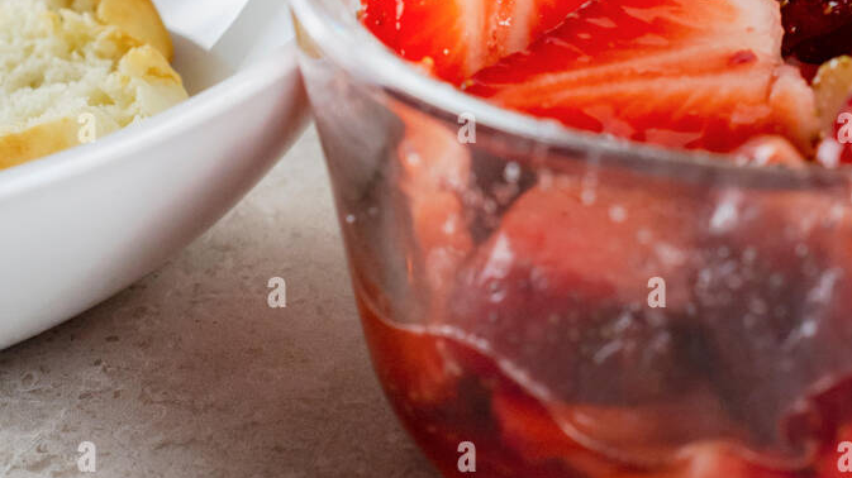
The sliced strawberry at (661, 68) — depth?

about 26.3 centimeters

